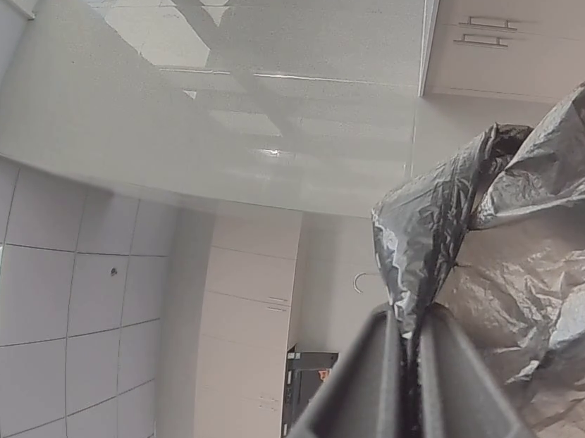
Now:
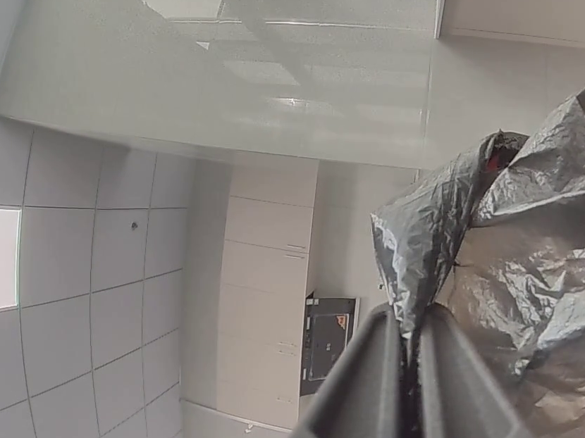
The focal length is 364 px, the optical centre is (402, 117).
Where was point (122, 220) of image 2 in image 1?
[101, 265]
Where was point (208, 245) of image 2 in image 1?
[187, 294]
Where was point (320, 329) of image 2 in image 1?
[301, 384]
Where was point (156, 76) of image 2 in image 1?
[146, 123]
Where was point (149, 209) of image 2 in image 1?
[128, 255]
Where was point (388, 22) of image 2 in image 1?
[373, 79]
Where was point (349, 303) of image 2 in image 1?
[330, 357]
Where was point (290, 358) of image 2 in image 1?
[270, 412]
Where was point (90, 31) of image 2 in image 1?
[82, 74]
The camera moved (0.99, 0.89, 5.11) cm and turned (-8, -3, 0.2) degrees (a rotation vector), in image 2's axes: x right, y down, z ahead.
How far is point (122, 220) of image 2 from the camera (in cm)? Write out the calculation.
Match in image 1: (101, 265)
Lens distortion: too large to triangulate
Depth ≈ 203.4 cm
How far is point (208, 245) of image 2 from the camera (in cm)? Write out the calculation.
Match in image 1: (187, 294)
Lens distortion: too large to triangulate
Depth ≈ 266.9 cm
